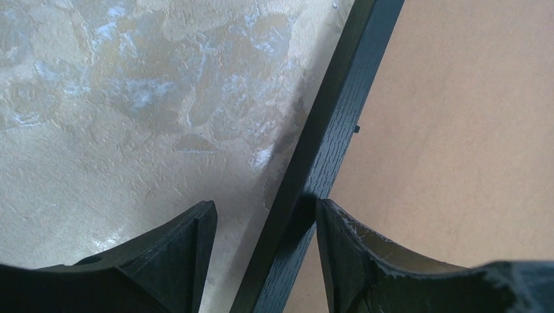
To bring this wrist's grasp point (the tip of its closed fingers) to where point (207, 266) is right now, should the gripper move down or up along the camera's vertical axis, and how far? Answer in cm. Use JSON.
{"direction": "down", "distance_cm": 2.6}

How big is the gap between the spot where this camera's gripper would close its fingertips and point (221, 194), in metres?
0.027

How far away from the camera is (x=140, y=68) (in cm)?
13.4

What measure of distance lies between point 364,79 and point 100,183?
14.5cm

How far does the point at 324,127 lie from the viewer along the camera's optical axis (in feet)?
0.491

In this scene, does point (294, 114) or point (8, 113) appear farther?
point (294, 114)

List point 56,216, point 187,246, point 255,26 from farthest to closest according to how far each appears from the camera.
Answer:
point 255,26, point 56,216, point 187,246

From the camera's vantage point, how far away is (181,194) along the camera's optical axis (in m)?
0.148

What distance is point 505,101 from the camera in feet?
0.699

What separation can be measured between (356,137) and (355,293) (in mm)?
100

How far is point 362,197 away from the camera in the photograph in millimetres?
169

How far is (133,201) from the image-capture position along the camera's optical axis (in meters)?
0.140

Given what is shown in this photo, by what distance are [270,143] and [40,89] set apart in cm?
11.0

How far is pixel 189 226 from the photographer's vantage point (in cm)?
10.7

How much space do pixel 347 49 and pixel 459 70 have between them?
0.298 ft

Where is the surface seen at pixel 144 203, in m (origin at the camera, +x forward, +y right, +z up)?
(0.141, -0.069, -0.022)

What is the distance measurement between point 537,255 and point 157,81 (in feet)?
1.131

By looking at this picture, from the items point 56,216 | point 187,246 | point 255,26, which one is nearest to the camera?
point 187,246

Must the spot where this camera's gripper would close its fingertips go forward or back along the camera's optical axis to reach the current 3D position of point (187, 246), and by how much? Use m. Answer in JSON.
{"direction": "back", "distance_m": 0.043}

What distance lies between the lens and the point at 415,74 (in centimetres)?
17.6

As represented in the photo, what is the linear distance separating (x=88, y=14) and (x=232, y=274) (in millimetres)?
150

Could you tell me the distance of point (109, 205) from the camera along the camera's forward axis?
0.445ft

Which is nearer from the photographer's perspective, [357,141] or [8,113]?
[8,113]

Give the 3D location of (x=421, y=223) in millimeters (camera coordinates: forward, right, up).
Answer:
(190, 95, -44)

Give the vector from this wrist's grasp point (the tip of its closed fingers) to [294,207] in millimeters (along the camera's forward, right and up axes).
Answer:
(-3, 15, 0)

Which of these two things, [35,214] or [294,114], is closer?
[35,214]

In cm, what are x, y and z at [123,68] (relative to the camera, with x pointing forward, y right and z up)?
(13.2, -7.5, 4.3)
